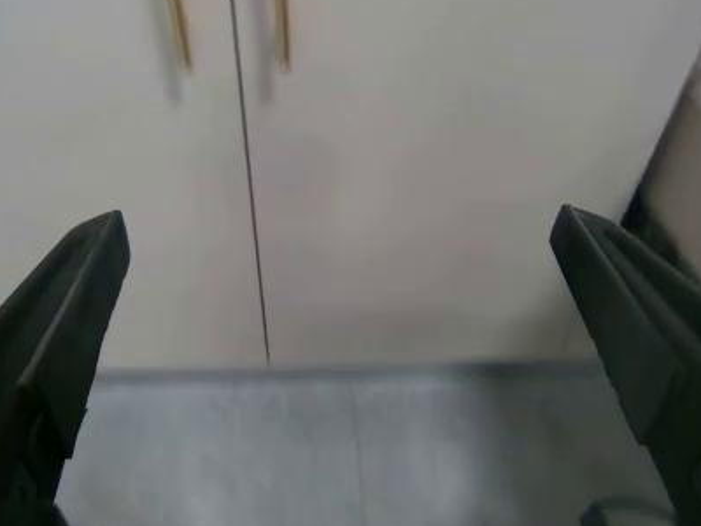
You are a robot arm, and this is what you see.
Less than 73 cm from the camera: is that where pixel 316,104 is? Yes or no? yes
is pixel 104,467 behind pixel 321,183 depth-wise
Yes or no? yes
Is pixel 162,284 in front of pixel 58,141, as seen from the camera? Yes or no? no
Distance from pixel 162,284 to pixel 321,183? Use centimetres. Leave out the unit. 21.0
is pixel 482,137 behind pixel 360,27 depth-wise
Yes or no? yes
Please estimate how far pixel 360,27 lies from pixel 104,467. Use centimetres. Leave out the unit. 62.7
